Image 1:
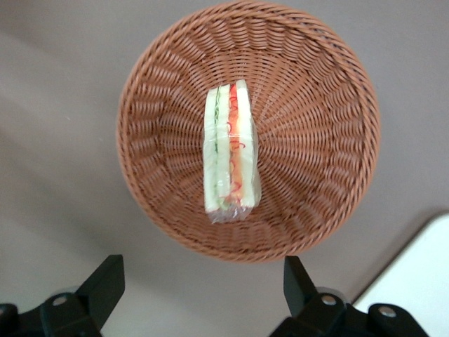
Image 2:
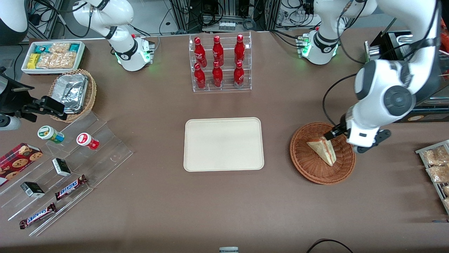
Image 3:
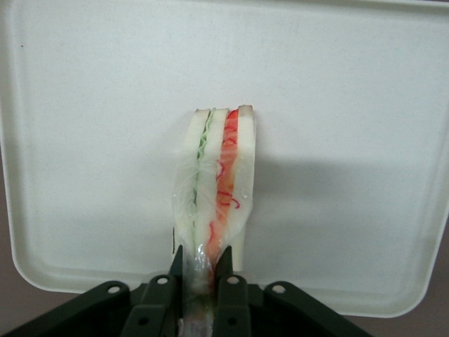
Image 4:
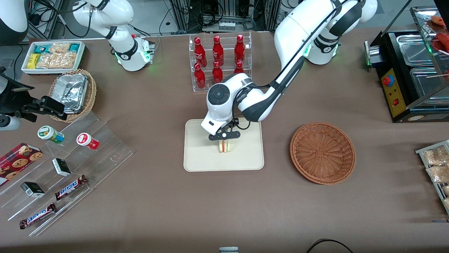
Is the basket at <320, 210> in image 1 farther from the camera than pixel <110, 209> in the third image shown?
yes
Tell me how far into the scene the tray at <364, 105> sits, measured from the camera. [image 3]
approx. 0.219 m
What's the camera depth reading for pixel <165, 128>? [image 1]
approx. 0.354 m
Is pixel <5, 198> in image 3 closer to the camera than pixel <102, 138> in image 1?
yes
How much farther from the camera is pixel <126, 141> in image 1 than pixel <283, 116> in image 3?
0.096 m
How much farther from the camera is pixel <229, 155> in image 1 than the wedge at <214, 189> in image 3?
0.112 m
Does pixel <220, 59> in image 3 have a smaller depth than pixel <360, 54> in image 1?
yes
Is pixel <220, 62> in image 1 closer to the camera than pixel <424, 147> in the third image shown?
no
